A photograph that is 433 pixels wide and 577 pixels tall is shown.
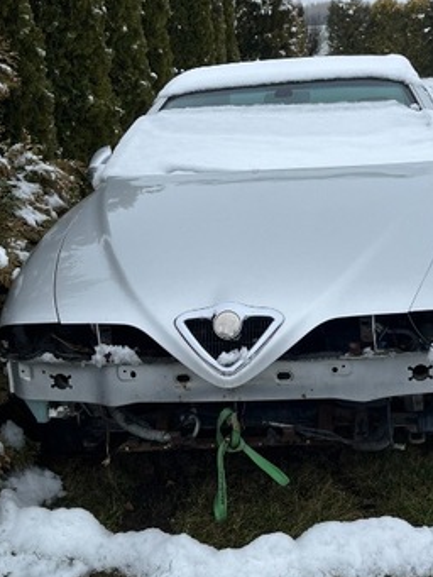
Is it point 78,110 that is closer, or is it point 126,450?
point 126,450

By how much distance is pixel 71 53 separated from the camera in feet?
23.6

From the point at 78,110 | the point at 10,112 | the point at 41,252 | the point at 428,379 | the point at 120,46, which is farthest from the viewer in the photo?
the point at 120,46

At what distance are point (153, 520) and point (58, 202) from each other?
69.6 inches

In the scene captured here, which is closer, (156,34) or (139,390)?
(139,390)

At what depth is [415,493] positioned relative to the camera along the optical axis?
3.19 metres

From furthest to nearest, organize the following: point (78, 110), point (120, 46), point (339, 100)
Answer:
point (120, 46)
point (78, 110)
point (339, 100)

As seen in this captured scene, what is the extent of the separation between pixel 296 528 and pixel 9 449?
1.19 m

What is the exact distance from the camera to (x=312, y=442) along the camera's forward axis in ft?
10.2

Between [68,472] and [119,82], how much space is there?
6.08 metres

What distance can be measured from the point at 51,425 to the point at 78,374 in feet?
1.90

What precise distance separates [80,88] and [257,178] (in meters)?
3.98

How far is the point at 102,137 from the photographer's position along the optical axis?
7515mm

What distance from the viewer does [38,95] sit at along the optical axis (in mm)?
6058

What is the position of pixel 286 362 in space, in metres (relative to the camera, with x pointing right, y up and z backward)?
(0.23, -0.24, -2.76)

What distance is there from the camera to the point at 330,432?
118 inches

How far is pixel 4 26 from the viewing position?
19.5ft

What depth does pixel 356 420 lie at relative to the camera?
9.85 feet

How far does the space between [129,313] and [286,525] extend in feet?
3.16

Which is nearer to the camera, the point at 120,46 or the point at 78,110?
the point at 78,110

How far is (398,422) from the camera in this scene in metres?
2.96

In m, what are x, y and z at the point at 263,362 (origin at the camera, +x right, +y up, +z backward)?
(0.15, -0.24, -2.70)

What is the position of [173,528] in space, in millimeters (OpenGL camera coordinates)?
(-153, -873, -3101)
